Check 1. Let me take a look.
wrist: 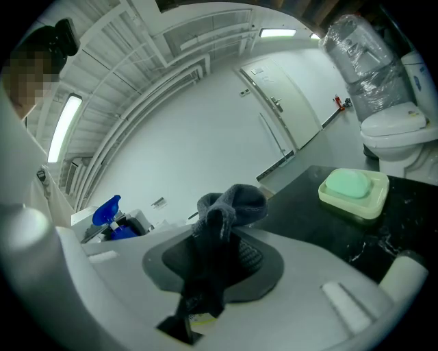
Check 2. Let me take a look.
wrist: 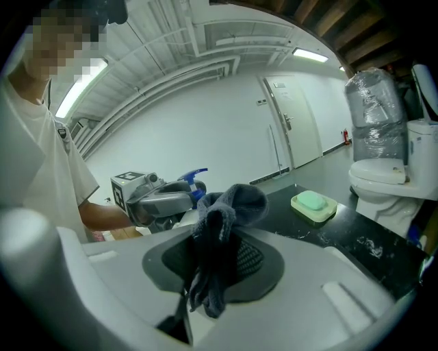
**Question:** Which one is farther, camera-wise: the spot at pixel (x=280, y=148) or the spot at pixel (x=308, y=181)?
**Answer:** That's the spot at pixel (x=280, y=148).

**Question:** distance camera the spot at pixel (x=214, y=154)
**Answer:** It's roughly 1.88 m from the lens.

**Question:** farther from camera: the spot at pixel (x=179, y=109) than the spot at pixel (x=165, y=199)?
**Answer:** yes

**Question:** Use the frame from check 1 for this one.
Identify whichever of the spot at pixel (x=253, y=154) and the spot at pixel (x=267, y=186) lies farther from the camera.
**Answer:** The spot at pixel (x=253, y=154) is the more distant one.

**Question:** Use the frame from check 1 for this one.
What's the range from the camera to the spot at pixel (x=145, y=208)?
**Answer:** Looks like 1.92 m.

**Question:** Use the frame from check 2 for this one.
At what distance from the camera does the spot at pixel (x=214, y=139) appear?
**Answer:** Maybe 1.84 m.

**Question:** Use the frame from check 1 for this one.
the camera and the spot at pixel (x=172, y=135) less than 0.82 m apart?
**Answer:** no

